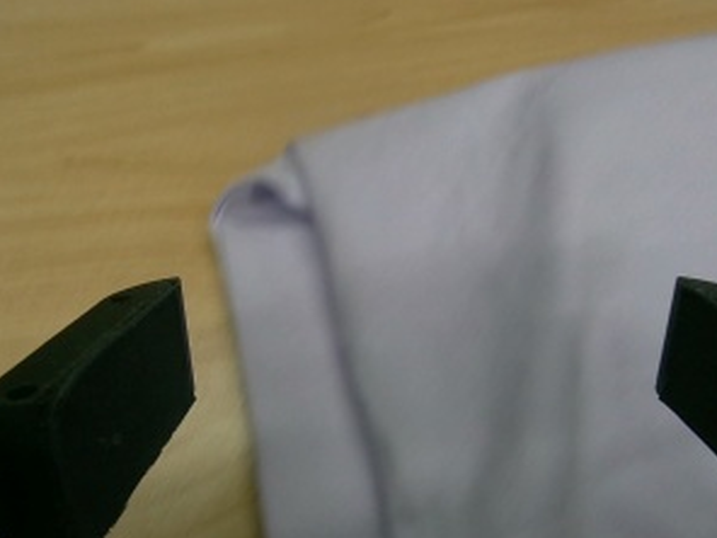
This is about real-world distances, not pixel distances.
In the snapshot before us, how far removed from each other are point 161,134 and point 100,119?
0.023 metres

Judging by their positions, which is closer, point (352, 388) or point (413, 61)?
point (352, 388)

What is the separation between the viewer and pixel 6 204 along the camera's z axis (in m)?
0.157

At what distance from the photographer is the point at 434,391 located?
0.126 metres

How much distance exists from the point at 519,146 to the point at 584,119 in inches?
1.01

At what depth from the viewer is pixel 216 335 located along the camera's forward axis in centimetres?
13.4

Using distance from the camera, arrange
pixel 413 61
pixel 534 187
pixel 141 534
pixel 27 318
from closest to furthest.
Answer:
pixel 141 534 < pixel 27 318 < pixel 534 187 < pixel 413 61

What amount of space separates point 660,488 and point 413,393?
0.058 metres

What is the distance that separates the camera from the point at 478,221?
0.156m

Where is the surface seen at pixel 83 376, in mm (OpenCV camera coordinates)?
(-33, 13, 65)

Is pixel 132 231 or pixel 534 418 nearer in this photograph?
pixel 534 418

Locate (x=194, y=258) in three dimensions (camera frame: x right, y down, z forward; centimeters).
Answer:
(-4.5, -0.3, 14.7)

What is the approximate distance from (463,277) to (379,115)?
0.228 ft

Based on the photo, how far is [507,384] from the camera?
128mm

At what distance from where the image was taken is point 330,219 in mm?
155

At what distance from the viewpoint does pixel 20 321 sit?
13.6 cm

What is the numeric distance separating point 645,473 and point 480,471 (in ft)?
0.123

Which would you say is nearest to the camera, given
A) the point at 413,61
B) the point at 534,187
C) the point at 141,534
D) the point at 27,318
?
the point at 141,534

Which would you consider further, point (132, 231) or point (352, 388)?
point (132, 231)

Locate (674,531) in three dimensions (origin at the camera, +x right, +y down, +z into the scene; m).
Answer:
(0.068, 0.056, 0.109)

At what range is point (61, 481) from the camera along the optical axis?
0.061m

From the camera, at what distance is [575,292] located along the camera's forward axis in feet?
0.467

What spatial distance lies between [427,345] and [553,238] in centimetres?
5.3
